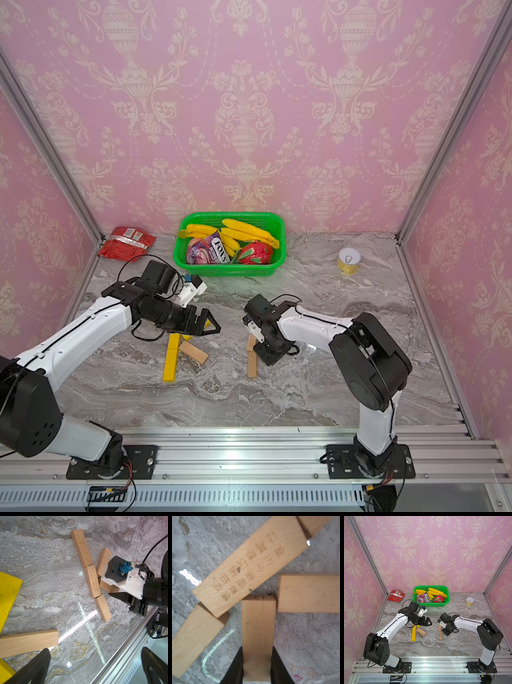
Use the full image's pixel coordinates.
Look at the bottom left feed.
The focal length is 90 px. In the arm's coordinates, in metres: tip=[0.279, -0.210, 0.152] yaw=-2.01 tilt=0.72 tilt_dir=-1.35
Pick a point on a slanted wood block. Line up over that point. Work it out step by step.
Slanted wood block: at (27, 643)
Going straight down, the gripper lands at: (60, 619)
Gap right in the picture ≈ -0.059 m
Gap up in the picture ≈ -0.028 m
Picture right, in the arm's axes = (cos(yaw), sin(yaw)) = (cos(-2.01), sin(-2.01)) = (-0.425, -0.905)
Picture up, in the arm's axes = (-sin(yaw), cos(yaw)) = (0.905, -0.425)
Move = gap right × picture right + gap up × picture up = -0.059 × (-0.425, -0.905) + (-0.028) × (0.905, -0.425) = (0.000, 0.065) m
New position = tip + move = (0.279, -0.210) + (0.000, 0.065) = (0.279, -0.145) m
Length of the move = √(0.000² + 0.065²) = 0.065 m
Lined up already (within 0.02 m)? 0.065 ≥ 0.02, so no
